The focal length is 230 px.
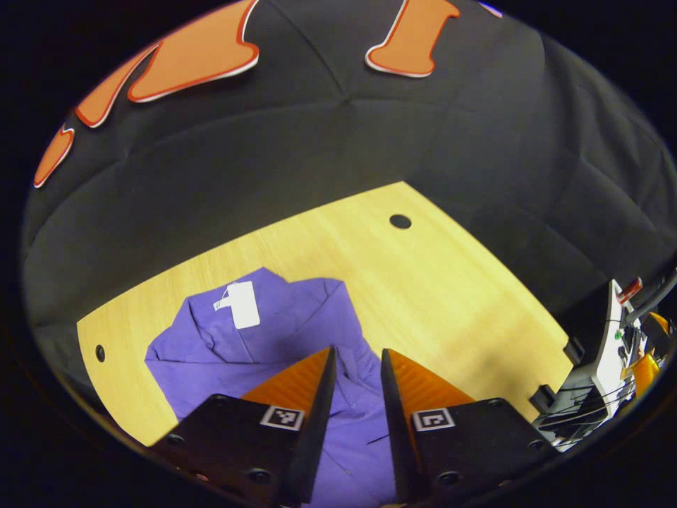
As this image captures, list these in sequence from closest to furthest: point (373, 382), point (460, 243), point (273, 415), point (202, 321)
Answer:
point (273, 415)
point (373, 382)
point (202, 321)
point (460, 243)

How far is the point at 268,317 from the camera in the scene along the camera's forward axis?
1.199ft

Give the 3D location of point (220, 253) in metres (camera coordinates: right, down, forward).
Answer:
(-0.269, -0.002, 0.463)

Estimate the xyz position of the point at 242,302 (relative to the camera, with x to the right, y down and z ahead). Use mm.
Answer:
(-177, 99, 381)

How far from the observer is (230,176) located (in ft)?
1.08

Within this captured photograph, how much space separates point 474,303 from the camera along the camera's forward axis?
0.39 m

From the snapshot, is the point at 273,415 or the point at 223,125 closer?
the point at 273,415

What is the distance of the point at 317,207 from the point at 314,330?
355 millimetres

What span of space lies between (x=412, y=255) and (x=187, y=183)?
468 mm

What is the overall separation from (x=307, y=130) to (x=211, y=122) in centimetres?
16.3

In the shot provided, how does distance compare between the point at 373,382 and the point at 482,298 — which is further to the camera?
the point at 482,298

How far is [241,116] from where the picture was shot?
237mm

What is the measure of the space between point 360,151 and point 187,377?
1.966ft

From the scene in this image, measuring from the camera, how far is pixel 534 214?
0.55 metres

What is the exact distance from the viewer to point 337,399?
10.53 inches

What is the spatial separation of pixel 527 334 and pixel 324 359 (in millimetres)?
483

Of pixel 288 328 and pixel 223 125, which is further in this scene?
pixel 288 328

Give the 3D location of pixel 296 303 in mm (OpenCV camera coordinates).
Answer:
(-75, 98, 387)

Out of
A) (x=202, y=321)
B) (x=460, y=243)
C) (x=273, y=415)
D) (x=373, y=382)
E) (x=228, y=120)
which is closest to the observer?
(x=273, y=415)

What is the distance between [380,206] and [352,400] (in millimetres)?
512

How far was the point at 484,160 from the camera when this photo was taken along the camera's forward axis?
19.09 inches

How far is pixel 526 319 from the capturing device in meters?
0.36

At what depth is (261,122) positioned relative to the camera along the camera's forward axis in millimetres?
266
